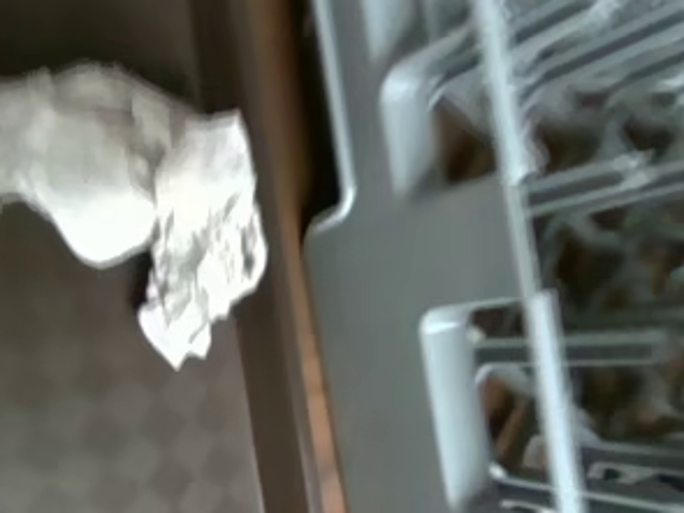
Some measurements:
Point [481, 77] from point [522, 365], distance, in mm? A rough figure will do. Return JSON. -> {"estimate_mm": 77}
Need the farther of point [33, 437] and point [680, 323] from the camera. Return JSON. -> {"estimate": "point [680, 323]"}
Is point [546, 149] more distant from the camera than 200 millimetres? Return JSON. -> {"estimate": true}
distance from point [33, 437] to point [546, 149], in mm? A rough figure will do. Return JSON. -> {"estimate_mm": 224}
How far away from the viewer does point [481, 77] sit, in mm? A rough figure will do. Return JSON. -> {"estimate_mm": 202}
